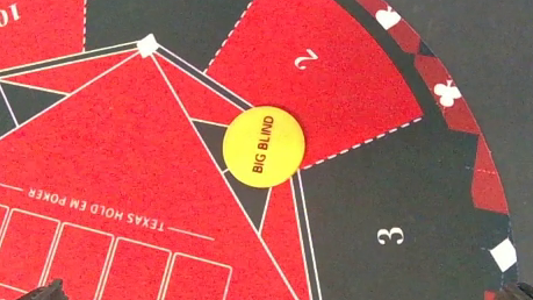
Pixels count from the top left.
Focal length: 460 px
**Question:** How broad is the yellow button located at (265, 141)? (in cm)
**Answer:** ~4.9 cm.

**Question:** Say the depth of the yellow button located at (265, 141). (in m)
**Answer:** ~0.268 m.

